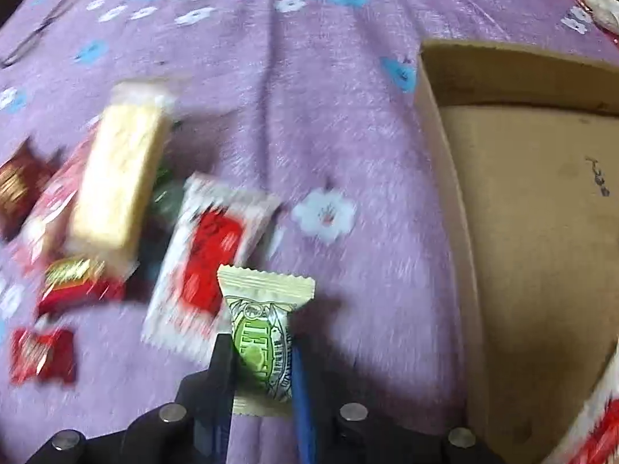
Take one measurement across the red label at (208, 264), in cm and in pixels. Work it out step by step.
Physical size ~ 4.0 cm
Edges: (195, 308), (224, 212)
Size in the image = sqrt((224 - 195)**2 + (308 - 212)**2) = 100 px
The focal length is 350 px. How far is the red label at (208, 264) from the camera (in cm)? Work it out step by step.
Depth = focal length * physical size / size in the image = 350 * 4.0 / 100 = 14.0 cm
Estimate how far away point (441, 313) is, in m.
0.12
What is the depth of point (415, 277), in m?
0.13
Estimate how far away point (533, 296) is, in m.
0.11
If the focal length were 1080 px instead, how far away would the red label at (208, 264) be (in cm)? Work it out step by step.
Depth = focal length * physical size / size in the image = 1080 * 4.0 / 100 = 43.2 cm
